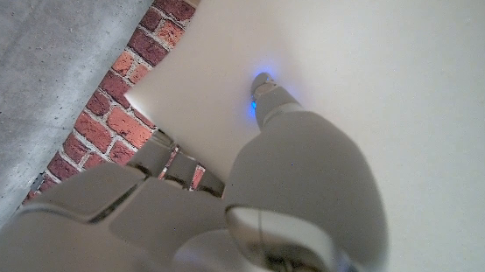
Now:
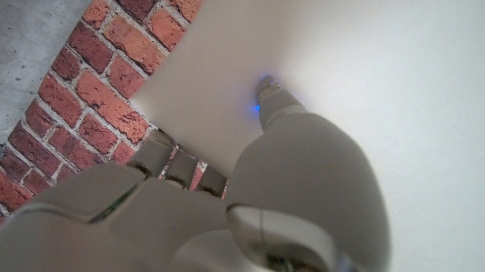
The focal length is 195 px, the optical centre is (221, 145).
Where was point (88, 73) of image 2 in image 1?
[117, 108]
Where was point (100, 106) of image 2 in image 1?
[127, 133]
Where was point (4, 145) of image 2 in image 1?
[44, 173]
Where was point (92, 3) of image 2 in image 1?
[120, 57]
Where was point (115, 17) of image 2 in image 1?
[138, 65]
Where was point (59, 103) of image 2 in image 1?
[93, 134]
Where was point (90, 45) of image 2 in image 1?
[118, 87]
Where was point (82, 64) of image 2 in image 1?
[112, 102]
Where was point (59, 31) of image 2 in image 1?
[89, 78]
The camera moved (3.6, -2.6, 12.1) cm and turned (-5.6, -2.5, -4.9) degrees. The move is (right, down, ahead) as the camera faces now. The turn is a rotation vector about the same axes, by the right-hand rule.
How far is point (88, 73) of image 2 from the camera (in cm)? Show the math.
In image 1: (117, 108)
Lens distortion: small, but non-square pixels can throw off triangulation
Depth ≈ 44.3 cm
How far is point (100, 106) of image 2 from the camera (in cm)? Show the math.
In image 1: (127, 133)
Lens distortion: small
With the camera's turn undone = (127, 133) rotated by (5.6, 2.5, 4.9) degrees = (138, 107)
Parallax in x = 138 − 100 = 38 px
Pixels from centre = 138 − 221 = -83 px
Depth = (focal length × move right − pixels from centre × move ahead) / parallax = (195 × 3.6 − (-83) × 12.1) / 38 = (702 − (-1004.3)) / 38 = 1706.3 / 38 = 44.9 cm
